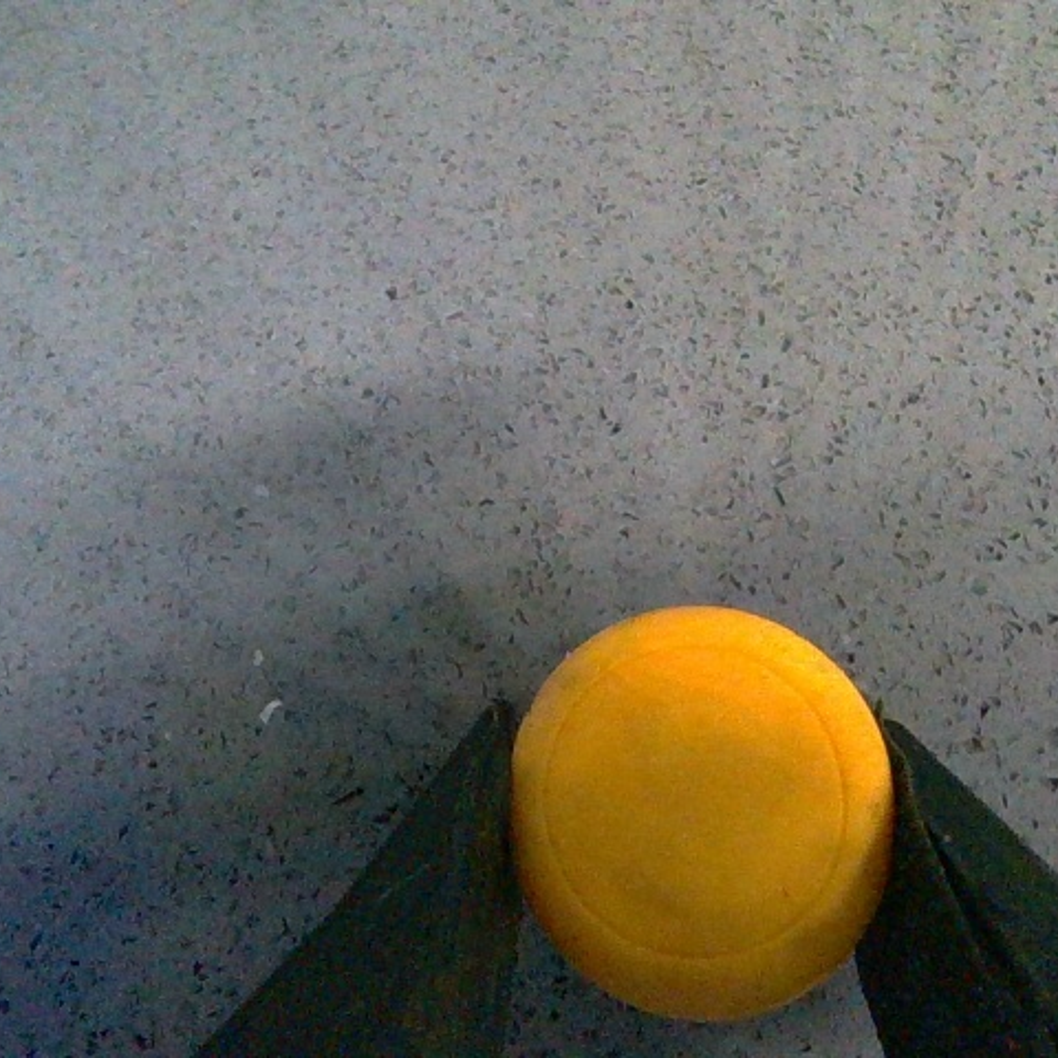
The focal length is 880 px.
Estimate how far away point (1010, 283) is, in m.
0.18
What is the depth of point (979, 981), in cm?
6.6
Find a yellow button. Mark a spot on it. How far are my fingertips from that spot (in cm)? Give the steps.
Where the fingertips would meet: pixel (676, 727), depth ≈ 10.2 cm
Yellow button: pixel (704, 783), depth ≈ 8.2 cm
Ahead = object depth − fingertip depth = 8.2 − 10.2 = -2.0 cm
Right of the fingertips ≈ 0.1 cm
Down from the fingertips ≈ 0.1 cm
Distance = √(ahead² + right² + down²) = √((-2.0)² + 0.1² + 0.1²) = 2.0 cm
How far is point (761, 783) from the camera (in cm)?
8.2
